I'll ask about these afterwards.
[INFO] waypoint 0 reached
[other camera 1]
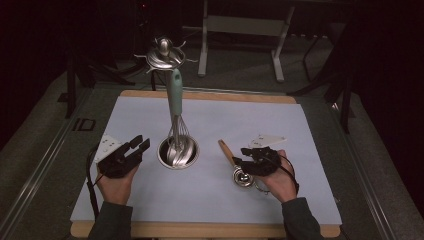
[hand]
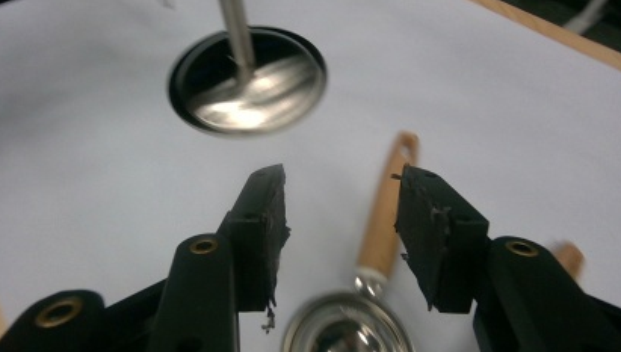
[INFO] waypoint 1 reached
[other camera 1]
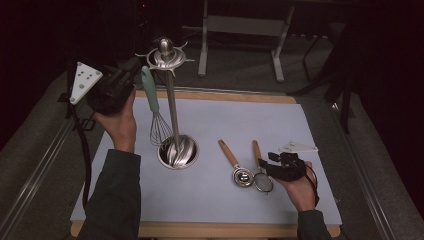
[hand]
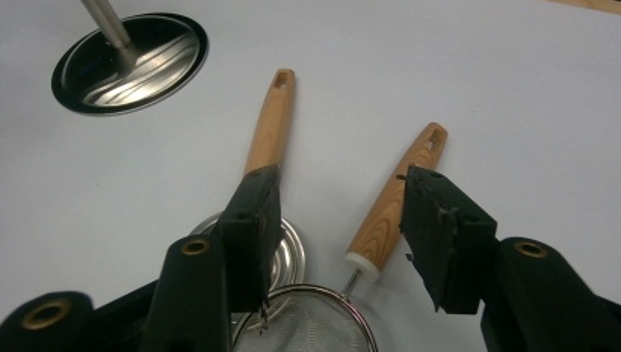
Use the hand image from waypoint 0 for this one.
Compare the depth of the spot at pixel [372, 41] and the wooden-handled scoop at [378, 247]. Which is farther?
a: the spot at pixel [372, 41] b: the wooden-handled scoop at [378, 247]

a

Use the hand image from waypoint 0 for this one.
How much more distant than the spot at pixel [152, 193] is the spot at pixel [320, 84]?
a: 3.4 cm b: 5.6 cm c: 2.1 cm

b

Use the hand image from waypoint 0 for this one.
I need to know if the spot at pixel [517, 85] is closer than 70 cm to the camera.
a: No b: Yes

b

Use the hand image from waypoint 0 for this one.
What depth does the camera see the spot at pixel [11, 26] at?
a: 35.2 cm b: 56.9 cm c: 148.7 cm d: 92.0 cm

a

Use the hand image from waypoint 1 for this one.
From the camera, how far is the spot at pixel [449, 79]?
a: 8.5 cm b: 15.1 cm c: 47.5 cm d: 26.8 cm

d

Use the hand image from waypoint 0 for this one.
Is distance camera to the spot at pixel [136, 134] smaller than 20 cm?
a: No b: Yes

a

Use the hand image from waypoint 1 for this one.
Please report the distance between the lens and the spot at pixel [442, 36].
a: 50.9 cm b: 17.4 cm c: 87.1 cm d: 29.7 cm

d

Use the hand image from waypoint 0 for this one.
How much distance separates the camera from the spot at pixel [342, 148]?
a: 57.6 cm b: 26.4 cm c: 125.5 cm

b

